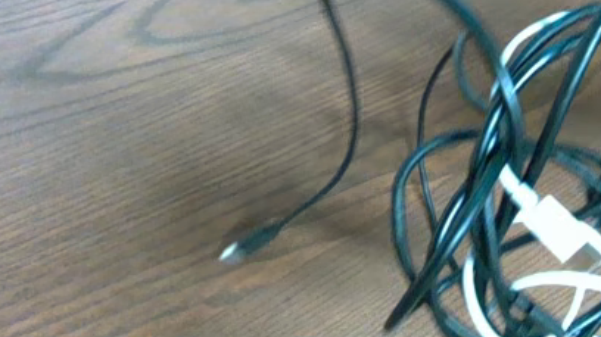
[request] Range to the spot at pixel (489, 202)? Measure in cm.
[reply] The camera's distance to the spot at pixel (489, 202) comes out to 16 cm.
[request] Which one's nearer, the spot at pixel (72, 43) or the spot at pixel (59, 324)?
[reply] Between the spot at pixel (72, 43) and the spot at pixel (59, 324), the one more in the foreground is the spot at pixel (59, 324).
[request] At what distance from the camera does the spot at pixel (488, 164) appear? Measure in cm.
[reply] The camera sees the spot at pixel (488, 164) at a depth of 16 cm.
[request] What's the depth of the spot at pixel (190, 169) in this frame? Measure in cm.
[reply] Along the camera's viewing axis, the spot at pixel (190, 169) is 38 cm out.
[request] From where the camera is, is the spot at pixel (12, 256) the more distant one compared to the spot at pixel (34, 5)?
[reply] No
